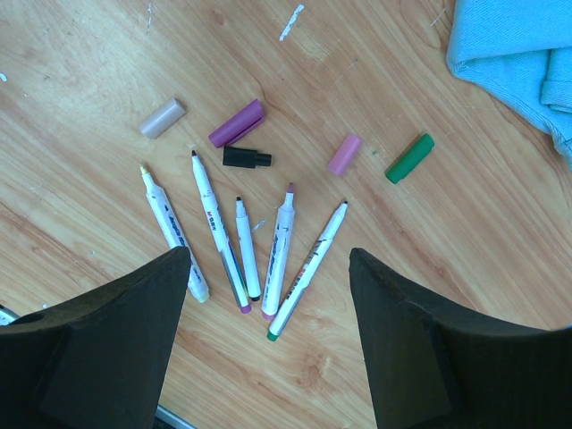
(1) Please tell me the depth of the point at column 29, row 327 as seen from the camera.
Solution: 0.065 m
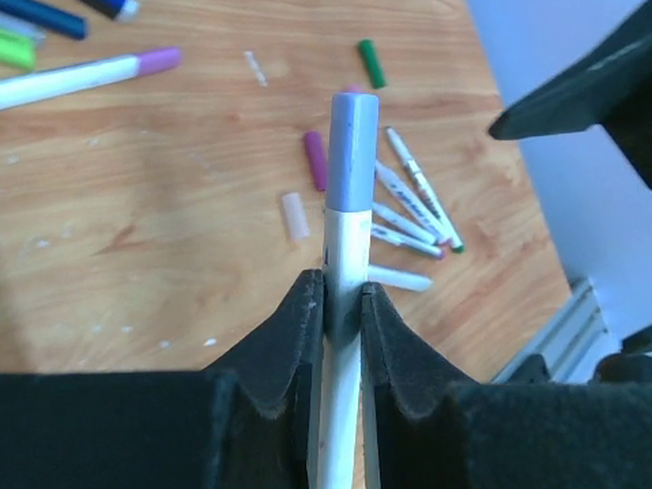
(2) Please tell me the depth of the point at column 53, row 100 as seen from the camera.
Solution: 0.262 m
